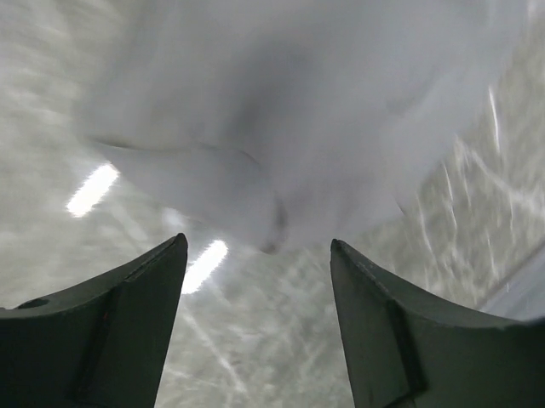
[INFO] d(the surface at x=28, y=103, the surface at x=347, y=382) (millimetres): 331
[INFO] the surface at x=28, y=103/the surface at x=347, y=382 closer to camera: surface at x=28, y=103
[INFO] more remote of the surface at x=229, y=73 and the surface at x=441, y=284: surface at x=441, y=284
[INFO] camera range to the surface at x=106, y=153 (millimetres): 215
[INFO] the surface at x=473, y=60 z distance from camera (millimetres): 245
